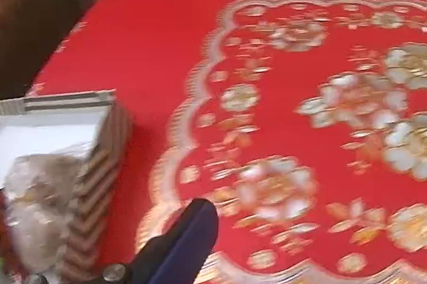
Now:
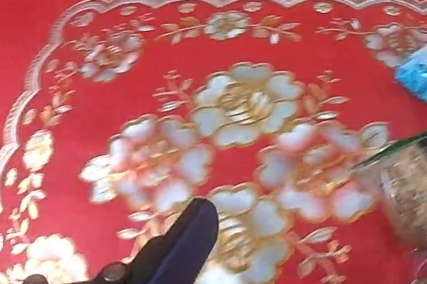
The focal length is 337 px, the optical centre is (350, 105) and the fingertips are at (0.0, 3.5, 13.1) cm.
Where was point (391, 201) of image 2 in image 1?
out of view
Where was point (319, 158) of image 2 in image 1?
out of view
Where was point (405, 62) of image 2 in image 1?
out of view
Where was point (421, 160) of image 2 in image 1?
out of view
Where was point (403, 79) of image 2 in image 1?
out of view
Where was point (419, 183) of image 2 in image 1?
out of view
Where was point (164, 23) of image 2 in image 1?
[337, 16]
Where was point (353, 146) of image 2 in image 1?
out of view
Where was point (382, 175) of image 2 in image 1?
out of view
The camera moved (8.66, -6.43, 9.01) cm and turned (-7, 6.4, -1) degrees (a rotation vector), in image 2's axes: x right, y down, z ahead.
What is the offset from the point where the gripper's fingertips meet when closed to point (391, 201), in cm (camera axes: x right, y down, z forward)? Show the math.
Match in image 1: out of view, so can't triangulate
Depth by eye: about 14.2 cm
Right of the camera: about 1.8 cm
Down from the camera: about 4.2 cm
Offset = (right, down, depth) - fingertips = (1.8, 4.2, 14.2) - (0.0, 3.5, 13.1) = (1.8, 0.7, 1.1) cm
Between the fingers? maybe
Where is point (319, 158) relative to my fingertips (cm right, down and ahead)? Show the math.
Match in image 1: out of view, so can't triangulate
Depth by eye: about 17.0 cm
Right of the camera = (x - centre x) * depth / focal length = (319 - 350) * 17.0 / 337 = -1.6 cm
Down from the camera = (y - centre y) * depth / focal length = (158 - 105) * 17.0 / 337 = 2.7 cm
Offset = (right, down, depth) - fingertips = (-1.6, 2.7, 17.0) - (0.0, 3.5, 13.1) = (-1.6, -0.8, 3.9) cm
Between the fingers? no
